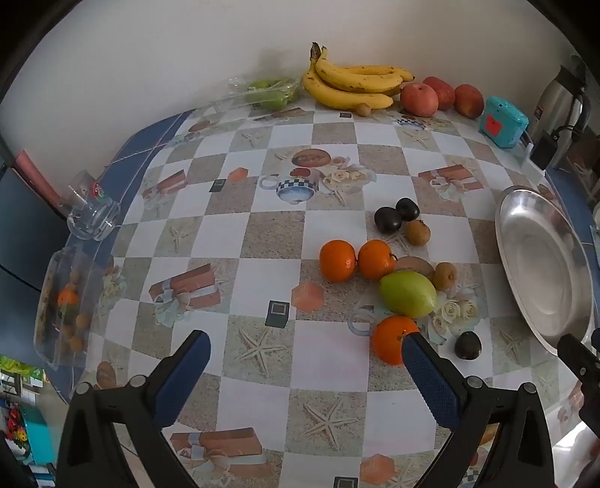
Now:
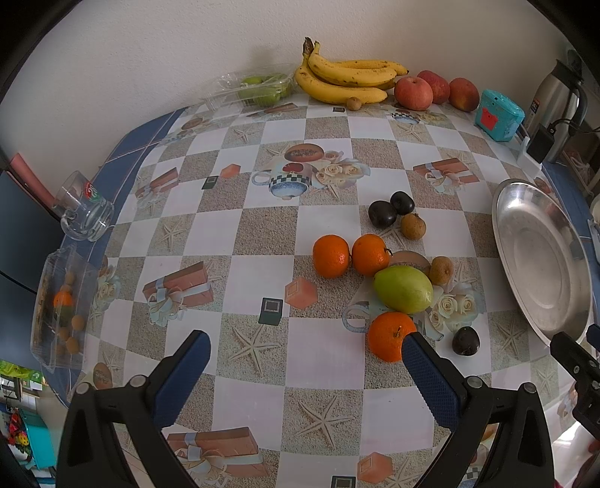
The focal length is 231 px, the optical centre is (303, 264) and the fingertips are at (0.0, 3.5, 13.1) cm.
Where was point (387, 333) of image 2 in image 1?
[392, 336]
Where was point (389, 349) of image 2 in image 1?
[393, 352]
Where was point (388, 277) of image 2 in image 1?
[393, 282]
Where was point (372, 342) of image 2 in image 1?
[376, 345]
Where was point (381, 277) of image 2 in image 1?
[386, 282]
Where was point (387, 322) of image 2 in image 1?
[391, 326]
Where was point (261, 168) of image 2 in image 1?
[269, 172]
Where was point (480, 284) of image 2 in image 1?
[482, 290]
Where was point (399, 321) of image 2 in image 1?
[403, 325]
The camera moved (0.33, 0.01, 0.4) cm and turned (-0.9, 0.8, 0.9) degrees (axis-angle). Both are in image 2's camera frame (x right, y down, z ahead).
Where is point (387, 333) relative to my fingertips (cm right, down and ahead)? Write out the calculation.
Same point in image 1: (392, 336)
Lens distortion: small
Corrected for the turn = (392, 336) rotated by (0.9, -0.8, -0.9) degrees = (389, 330)
Shift in y = 330 - 333 = -3 px, too small to triangulate
Depth by eye ~ 15.7 cm
Right of the camera ~ 6.2 cm
Down from the camera ~ 5.0 cm
From the fingertips = (right, down, depth) - fingertips = (6.2, 5.0, 15.7) - (0.0, 3.5, 13.1) = (6.2, 1.5, 2.6) cm
Between the fingers? no
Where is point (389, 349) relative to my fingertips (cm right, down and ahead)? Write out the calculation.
Same point in image 1: (393, 352)
Lens distortion: too large to triangulate
Depth by eye ~ 15.3 cm
Right of the camera ~ 6.3 cm
Down from the camera ~ 6.2 cm
From the fingertips = (right, down, depth) - fingertips = (6.3, 6.2, 15.3) - (0.0, 3.5, 13.1) = (6.3, 2.7, 2.2) cm
Between the fingers? no
